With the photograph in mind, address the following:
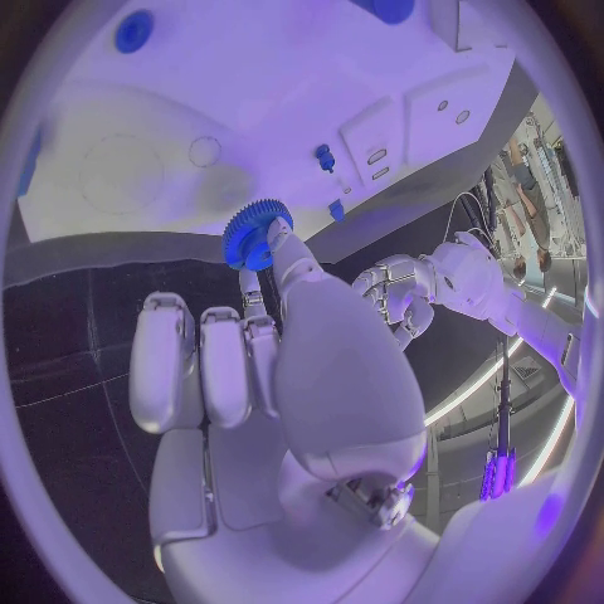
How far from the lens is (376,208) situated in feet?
1.034

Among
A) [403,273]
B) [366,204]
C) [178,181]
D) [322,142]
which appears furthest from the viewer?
[366,204]

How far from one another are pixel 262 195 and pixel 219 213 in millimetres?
49

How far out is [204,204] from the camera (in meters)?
0.139

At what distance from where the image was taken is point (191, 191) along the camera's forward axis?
0.117m

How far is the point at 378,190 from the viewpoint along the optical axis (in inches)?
9.39

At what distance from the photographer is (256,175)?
137 mm

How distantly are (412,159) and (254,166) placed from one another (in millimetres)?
202

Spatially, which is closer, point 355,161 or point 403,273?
point 355,161

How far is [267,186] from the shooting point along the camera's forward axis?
0.158 m

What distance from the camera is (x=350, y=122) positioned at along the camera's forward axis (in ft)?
0.359

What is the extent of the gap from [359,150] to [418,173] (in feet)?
0.562

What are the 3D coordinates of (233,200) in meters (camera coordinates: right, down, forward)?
(-0.064, -0.082, 0.155)

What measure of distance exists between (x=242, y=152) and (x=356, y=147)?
10.7 centimetres

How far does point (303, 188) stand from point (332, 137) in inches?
2.55

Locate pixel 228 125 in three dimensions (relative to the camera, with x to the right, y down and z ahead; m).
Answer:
(-0.041, -0.086, 0.077)

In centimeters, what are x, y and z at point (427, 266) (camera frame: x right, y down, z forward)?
(19.6, -4.2, 20.7)

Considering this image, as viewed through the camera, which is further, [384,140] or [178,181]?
[384,140]

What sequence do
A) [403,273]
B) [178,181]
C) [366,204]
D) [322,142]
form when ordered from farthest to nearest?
[366,204]
[403,273]
[322,142]
[178,181]

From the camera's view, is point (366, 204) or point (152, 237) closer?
point (152, 237)

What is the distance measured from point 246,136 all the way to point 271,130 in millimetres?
19

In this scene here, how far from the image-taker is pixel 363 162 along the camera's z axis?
0.511 feet

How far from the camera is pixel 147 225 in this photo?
118mm
